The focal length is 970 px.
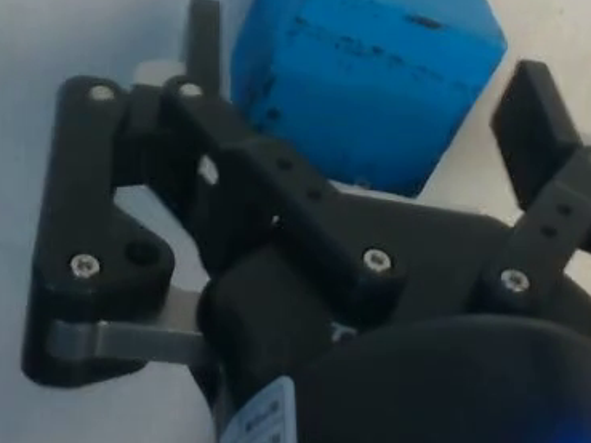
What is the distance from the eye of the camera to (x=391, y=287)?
0.139 meters

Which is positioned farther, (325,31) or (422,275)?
(325,31)

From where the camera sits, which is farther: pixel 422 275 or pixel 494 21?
pixel 494 21

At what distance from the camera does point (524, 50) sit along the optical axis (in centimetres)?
27.4

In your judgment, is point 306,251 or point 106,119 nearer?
point 306,251

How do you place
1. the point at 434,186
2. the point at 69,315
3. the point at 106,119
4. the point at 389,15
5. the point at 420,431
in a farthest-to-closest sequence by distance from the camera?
1. the point at 434,186
2. the point at 389,15
3. the point at 106,119
4. the point at 69,315
5. the point at 420,431

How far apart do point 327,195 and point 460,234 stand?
0.022 meters

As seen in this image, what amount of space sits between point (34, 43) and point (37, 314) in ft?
0.459

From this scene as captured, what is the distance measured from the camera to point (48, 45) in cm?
26.6

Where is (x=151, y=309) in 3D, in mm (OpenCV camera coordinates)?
(-23, 14, 152)

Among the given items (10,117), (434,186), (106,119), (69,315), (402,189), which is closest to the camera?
(69,315)

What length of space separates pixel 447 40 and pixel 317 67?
2.9 cm

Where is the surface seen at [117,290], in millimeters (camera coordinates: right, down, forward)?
(-27, 10, 145)

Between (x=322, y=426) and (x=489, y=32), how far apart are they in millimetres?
130

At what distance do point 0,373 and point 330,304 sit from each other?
23.0cm

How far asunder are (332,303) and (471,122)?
157mm

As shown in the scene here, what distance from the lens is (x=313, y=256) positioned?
0.148 metres

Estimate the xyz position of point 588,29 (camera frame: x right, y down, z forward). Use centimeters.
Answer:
(8.0, -5.3, 27.2)

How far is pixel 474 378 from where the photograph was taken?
0.379 feet

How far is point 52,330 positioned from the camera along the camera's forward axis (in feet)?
0.478

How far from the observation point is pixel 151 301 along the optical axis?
15.1 cm

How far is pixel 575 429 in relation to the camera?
0.366 ft

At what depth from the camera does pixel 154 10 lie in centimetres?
26.1
